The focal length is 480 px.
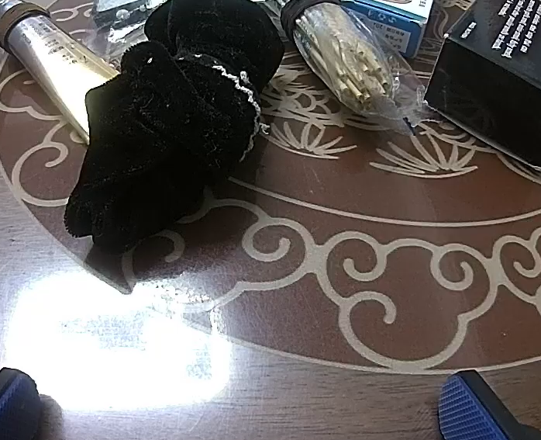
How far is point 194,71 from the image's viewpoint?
0.424 ft

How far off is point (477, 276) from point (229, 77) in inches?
3.73

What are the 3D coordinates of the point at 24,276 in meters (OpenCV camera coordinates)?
(-0.072, 0.016, 0.127)

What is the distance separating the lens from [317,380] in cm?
11.4

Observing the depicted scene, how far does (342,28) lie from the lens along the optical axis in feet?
0.549

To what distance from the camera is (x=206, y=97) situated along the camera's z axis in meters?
0.128

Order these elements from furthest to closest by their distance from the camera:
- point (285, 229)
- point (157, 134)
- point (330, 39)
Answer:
point (330, 39)
point (285, 229)
point (157, 134)

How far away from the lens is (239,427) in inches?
4.16

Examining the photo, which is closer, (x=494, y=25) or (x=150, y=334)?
(x=150, y=334)

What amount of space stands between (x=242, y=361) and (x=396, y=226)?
0.210 ft

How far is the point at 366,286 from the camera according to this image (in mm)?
132

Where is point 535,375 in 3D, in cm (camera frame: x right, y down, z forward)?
(7.6, 4.3, 11.6)

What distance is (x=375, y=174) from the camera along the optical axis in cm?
15.9

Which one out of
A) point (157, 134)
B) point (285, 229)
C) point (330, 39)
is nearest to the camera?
point (157, 134)

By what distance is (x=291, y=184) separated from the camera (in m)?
0.154

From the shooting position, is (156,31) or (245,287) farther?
(156,31)

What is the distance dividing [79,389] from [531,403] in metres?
0.121

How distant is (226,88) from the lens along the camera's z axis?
13.1 cm

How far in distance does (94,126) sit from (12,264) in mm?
50

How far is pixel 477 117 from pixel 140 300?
13.7 cm

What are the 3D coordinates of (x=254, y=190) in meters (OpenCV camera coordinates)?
(-0.005, -0.009, 0.151)

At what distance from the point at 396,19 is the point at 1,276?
184mm

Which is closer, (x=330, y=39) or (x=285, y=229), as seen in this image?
(x=285, y=229)
